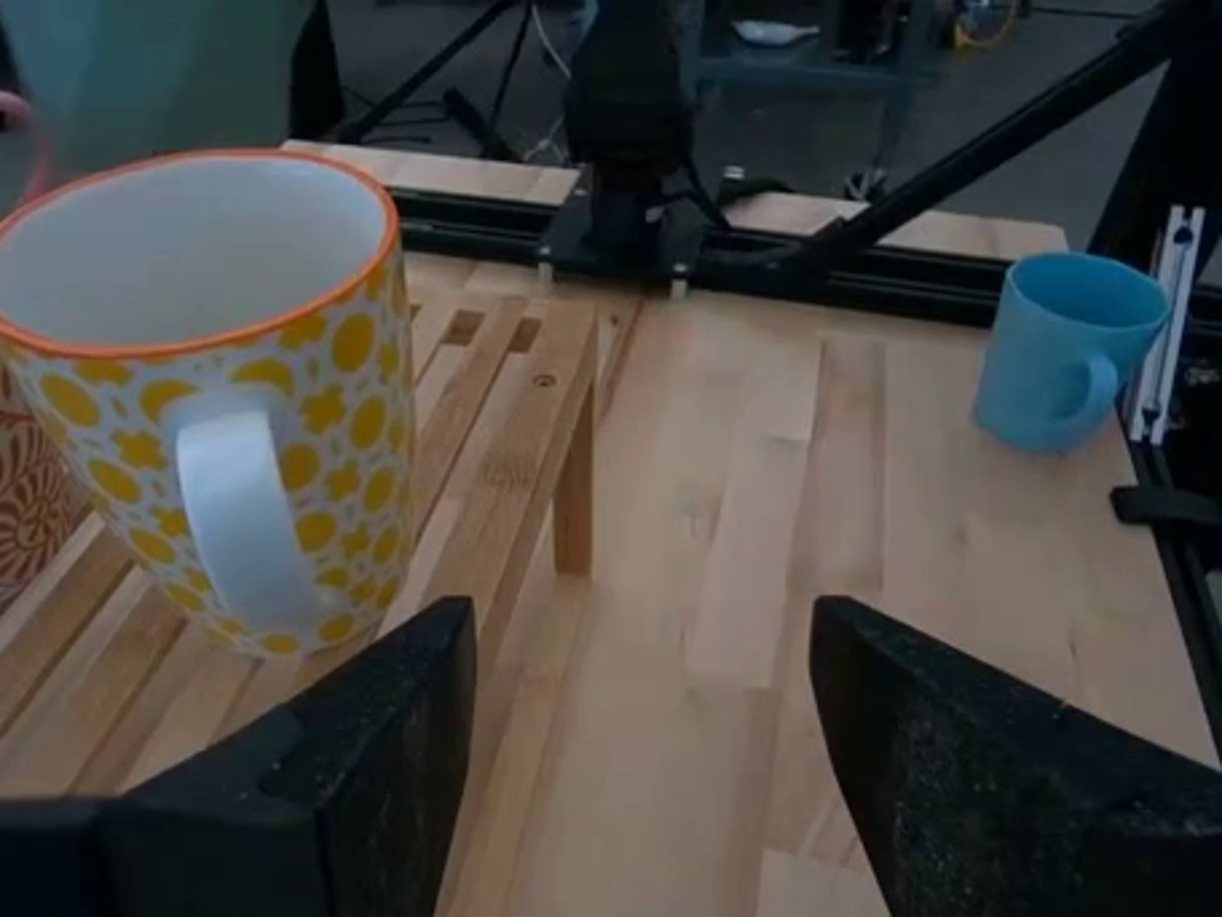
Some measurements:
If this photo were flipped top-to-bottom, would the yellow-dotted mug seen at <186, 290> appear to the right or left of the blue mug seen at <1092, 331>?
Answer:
left
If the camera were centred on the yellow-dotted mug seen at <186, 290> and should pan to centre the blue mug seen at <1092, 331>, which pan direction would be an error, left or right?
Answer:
left
